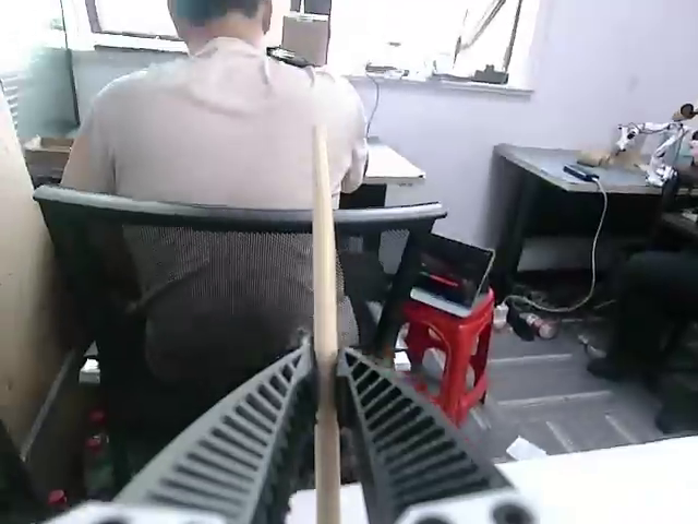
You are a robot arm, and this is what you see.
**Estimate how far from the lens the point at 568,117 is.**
2575 mm

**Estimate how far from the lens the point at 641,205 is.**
2406 mm

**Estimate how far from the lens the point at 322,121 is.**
793 mm

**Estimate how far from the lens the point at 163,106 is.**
736 mm

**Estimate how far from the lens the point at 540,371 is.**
2031 mm

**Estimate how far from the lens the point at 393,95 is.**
2410 mm

